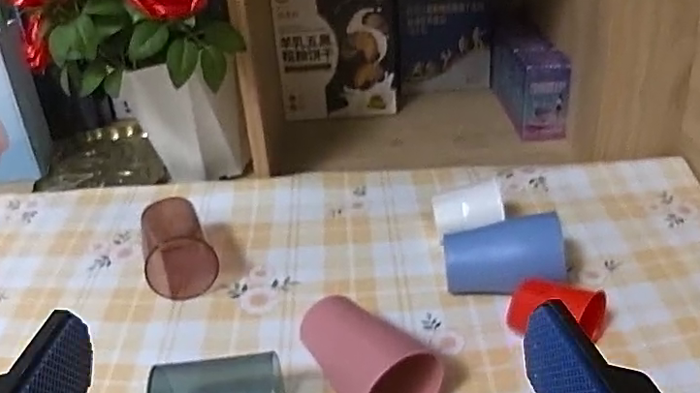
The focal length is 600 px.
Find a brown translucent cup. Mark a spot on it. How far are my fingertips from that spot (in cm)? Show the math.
Where the fingertips would meet: pixel (307, 326), depth ≈ 12.9 cm
Brown translucent cup: pixel (177, 259), depth ≈ 53.3 cm
Forward = object depth - fingertip depth = 53.3 - 12.9 = 40.4 cm
Right of the fingertips ≈ -11.4 cm
Down from the fingertips ≈ 5.3 cm
Total distance = √(forward² + right² + down²) = √(40.4² + (-11.4)² + 5.3²) = 42.3 cm
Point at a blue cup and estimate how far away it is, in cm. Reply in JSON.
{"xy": [507, 255], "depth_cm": 48.4}
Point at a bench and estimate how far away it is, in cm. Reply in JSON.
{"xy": [682, 196], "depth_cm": 60.3}
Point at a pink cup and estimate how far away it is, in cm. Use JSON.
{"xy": [373, 363], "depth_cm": 38.2}
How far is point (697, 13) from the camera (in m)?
0.589
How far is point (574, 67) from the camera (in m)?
0.728
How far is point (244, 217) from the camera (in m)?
0.666
